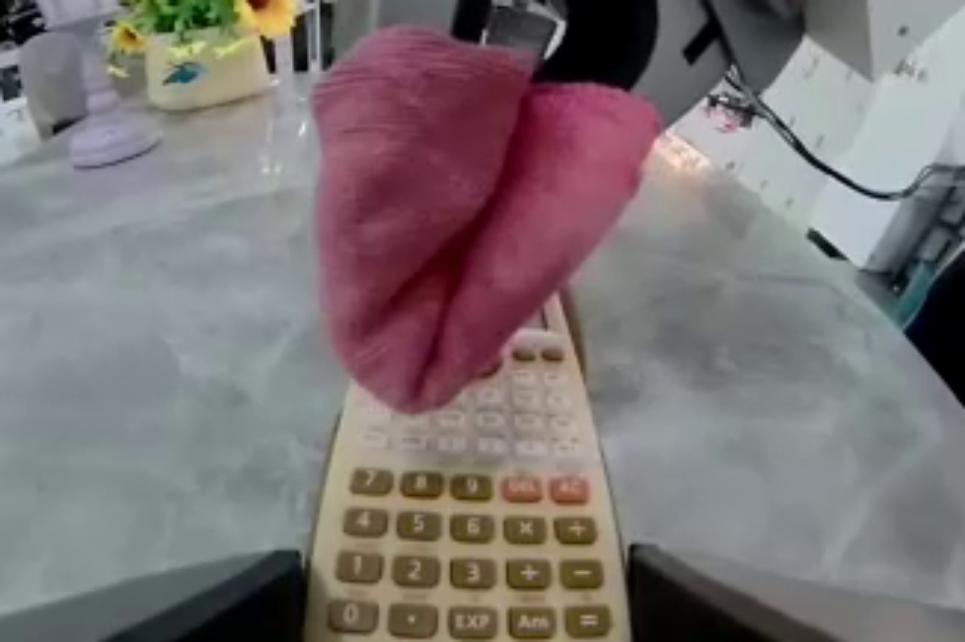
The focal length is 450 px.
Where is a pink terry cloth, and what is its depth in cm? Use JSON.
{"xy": [472, 181], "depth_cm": 9.6}
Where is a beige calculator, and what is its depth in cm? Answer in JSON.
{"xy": [466, 545], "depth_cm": 9.8}
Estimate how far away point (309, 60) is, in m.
1.473
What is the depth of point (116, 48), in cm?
29.9
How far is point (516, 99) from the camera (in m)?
0.097
